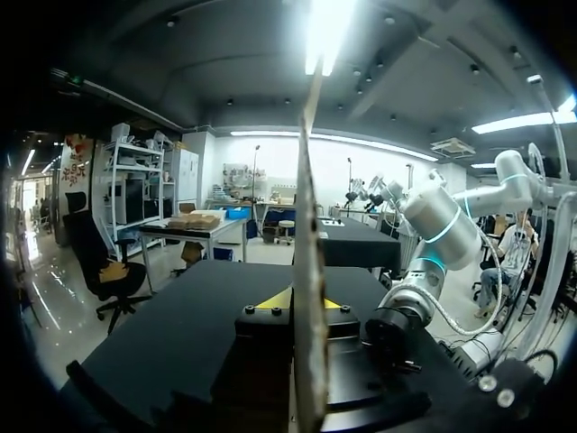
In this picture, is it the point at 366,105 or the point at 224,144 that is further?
the point at 224,144

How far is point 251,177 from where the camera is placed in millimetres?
4624

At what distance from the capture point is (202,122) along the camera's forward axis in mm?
3887

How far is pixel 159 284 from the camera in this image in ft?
5.13

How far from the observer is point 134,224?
202.1cm

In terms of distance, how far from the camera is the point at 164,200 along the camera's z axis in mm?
2889

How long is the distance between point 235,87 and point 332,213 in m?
3.50

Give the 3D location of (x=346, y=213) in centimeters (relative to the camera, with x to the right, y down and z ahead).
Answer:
(102.3, -19.6, 381.6)

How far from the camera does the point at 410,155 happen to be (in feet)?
15.60

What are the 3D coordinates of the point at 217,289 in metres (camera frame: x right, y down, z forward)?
(-0.235, 0.197, 0.505)

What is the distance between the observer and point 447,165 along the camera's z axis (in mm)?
3966

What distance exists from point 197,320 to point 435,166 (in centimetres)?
659.9

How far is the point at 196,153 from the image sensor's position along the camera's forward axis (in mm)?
3849

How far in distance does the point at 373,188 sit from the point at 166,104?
3790 millimetres

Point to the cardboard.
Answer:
(307, 225)

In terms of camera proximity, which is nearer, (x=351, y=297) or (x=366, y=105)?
(x=351, y=297)

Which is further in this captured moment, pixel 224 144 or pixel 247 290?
pixel 224 144

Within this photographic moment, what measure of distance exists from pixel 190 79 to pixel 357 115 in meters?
3.62
